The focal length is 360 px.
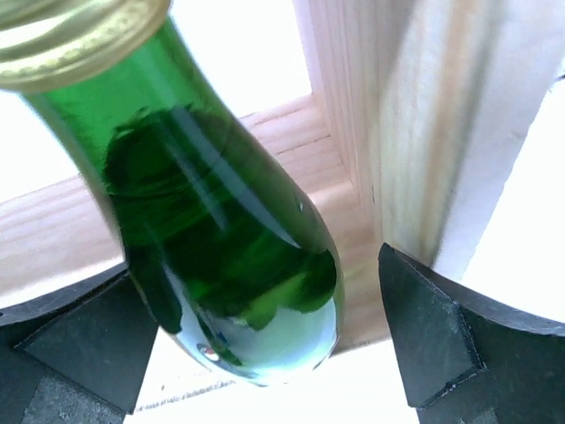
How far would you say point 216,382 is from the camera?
7.38 inches

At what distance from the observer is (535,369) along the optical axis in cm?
5.4

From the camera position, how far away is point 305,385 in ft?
0.579

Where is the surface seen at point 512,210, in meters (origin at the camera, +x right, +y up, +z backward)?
(0.142, 0.001, -0.217)

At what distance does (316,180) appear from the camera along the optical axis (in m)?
0.240

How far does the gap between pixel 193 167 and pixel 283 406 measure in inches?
5.56

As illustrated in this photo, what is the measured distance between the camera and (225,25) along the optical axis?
253mm

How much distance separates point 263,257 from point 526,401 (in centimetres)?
6.5

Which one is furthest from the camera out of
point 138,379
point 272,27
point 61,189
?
point 61,189

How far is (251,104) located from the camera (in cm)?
30.5

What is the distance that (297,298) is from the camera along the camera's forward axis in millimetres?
113

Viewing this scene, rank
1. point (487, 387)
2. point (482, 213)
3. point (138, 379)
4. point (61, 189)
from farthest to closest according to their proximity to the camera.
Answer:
point (61, 189)
point (138, 379)
point (482, 213)
point (487, 387)

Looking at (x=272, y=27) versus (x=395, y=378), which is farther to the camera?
(x=272, y=27)

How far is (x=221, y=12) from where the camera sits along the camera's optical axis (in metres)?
0.246

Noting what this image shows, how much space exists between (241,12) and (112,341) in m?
0.229

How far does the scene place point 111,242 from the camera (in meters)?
0.258

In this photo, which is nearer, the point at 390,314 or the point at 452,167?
the point at 452,167

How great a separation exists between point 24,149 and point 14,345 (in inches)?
11.00

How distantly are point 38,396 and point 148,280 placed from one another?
3.4 centimetres

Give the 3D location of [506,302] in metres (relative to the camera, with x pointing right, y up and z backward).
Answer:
(0.120, -0.048, -0.189)

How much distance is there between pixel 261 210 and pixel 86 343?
0.179 ft

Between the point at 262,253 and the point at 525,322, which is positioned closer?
the point at 525,322

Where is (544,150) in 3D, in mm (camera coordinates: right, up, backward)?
(176, 41, -235)
